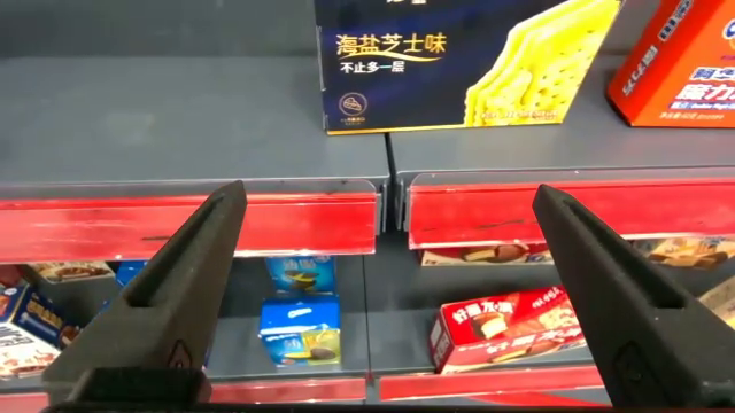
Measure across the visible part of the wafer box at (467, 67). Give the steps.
True span ≈ 15.6 cm
Edge pixels: (320, 67), (588, 67)
Span in pixels = 588 - 320 = 268 px
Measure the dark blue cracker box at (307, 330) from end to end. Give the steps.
True span ≈ 9.4 cm
Edge pixels: (259, 333), (339, 329)
Span in pixels = √((339 - 259)² + (333 - 329)²) = 80 px
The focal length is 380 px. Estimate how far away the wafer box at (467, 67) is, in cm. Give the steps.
Depth = focal length · true span / span in pixels = 380 · 15.6 / 268 = 22.1 cm
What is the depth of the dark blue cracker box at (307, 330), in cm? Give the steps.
Depth = focal length · true span / span in pixels = 380 · 9.4 / 80 = 44.6 cm
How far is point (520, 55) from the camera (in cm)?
21.1
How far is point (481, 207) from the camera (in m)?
0.217
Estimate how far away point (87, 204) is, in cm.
20.7
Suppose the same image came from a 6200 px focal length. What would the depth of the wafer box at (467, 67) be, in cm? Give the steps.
Depth = focal length · true span / span in pixels = 6200 · 15.6 / 268 = 360.9 cm
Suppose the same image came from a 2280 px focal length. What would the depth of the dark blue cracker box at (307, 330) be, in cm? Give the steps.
Depth = focal length · true span / span in pixels = 2280 · 9.4 / 80 = 267.9 cm
